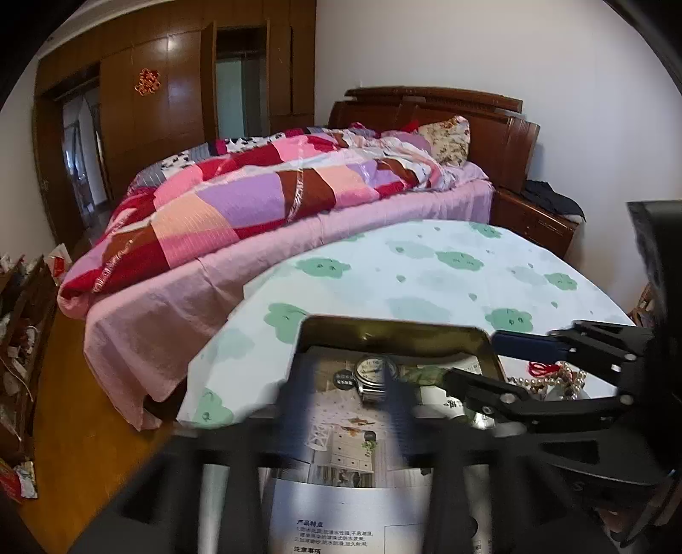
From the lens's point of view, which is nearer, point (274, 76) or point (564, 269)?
point (564, 269)

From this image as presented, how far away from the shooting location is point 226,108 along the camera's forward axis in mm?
2714

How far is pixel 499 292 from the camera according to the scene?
291 millimetres

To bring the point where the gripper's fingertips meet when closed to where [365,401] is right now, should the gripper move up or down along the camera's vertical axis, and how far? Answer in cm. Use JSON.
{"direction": "down", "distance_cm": 4.5}

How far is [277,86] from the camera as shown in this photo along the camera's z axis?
2310 mm

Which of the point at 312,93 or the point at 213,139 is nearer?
the point at 213,139

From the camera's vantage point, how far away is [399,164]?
1084 mm

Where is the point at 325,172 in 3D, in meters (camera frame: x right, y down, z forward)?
(-0.066, -0.435, 0.871)

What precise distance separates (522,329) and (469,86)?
1975mm

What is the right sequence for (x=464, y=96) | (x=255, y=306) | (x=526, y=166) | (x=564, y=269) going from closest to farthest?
1. (x=255, y=306)
2. (x=564, y=269)
3. (x=526, y=166)
4. (x=464, y=96)

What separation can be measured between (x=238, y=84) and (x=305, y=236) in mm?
3624

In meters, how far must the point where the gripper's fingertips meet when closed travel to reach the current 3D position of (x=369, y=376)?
0.062

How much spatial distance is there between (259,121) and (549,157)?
10.042ft

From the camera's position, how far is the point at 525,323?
24.9 cm

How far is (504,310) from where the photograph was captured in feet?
0.878

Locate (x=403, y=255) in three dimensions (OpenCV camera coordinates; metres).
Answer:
(0.081, -0.052, 0.345)

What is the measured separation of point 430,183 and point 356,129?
1.186 meters

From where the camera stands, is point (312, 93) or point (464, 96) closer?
point (464, 96)

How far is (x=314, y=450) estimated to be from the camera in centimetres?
15.0

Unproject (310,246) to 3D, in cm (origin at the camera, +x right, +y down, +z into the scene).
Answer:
(-9.7, -13.8, 76.1)

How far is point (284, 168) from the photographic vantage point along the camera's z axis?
85.2cm

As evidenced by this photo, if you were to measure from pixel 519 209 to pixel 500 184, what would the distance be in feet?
0.750

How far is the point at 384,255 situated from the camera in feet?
1.129

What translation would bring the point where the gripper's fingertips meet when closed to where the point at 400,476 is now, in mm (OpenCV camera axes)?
(37, 84, 7)

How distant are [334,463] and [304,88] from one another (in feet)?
11.995

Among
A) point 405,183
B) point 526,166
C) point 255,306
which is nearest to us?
point 255,306

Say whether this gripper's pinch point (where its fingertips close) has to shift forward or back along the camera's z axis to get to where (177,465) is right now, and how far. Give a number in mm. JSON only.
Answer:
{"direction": "back", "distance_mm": 74}
